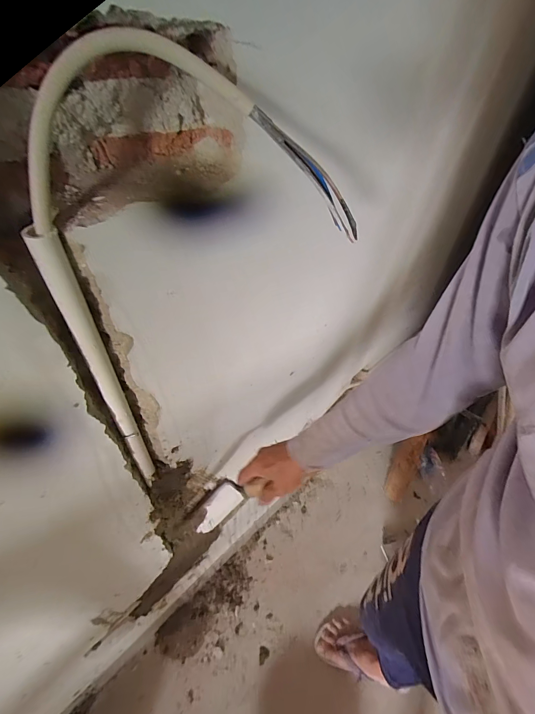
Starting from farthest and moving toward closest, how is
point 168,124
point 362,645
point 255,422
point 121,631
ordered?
1. point 362,645
2. point 121,631
3. point 255,422
4. point 168,124

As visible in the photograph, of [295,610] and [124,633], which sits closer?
[124,633]

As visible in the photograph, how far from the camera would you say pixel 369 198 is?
499 millimetres

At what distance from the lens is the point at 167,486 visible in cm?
52.5

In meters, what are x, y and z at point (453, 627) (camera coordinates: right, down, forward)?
(0.150, 0.218, 0.269)

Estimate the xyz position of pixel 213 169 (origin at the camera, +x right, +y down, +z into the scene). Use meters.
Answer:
(-0.047, -0.163, 0.291)

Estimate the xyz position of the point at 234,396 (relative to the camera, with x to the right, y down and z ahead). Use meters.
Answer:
(-0.051, 0.062, 0.524)

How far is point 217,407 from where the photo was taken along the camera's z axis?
50.1cm

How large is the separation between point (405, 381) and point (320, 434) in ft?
0.433

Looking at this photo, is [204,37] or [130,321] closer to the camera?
[204,37]

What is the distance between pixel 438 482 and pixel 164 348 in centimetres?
119.1

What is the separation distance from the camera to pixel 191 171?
28.6cm

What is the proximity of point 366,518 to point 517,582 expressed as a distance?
107.1cm

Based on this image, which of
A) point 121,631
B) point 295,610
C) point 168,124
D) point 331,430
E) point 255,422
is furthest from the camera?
point 295,610

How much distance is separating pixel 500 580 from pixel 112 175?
0.398m

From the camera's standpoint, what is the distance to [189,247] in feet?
1.009

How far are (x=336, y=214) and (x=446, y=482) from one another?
1206 mm

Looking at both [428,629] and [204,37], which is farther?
[428,629]

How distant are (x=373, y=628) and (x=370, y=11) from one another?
0.784m

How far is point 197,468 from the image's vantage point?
55.8 centimetres

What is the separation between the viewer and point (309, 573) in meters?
1.033

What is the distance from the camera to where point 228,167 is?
0.955ft

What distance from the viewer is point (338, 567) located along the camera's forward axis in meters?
1.056
